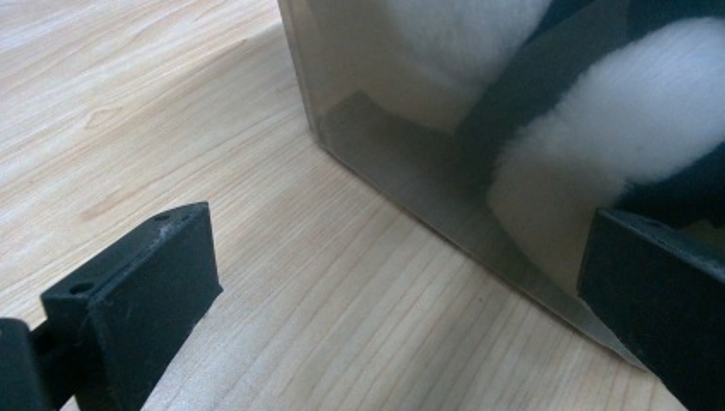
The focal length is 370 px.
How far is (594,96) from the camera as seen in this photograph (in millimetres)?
81

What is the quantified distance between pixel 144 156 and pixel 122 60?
0.093 m

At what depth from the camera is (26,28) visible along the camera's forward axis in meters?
0.254

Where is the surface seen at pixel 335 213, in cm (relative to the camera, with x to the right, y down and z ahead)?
(-1.2, 0.3, 16.9)

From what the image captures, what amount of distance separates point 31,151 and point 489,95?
0.732ft

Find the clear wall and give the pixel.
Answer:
(385, 129)

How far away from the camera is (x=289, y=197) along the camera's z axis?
174 mm

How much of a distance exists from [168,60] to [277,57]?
0.228ft

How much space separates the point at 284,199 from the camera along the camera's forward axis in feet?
0.568

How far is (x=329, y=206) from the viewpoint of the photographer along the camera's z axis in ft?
0.562

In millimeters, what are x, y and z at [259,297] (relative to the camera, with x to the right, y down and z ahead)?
(-41, 36, 145)

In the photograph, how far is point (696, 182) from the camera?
0.070 m

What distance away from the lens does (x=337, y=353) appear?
0.134 metres

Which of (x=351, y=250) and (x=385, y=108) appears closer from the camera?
(x=385, y=108)

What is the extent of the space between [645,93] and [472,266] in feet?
0.323

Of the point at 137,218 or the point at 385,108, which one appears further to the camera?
the point at 137,218

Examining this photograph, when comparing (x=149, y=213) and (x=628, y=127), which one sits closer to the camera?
(x=628, y=127)

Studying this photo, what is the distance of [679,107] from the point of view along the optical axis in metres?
0.065
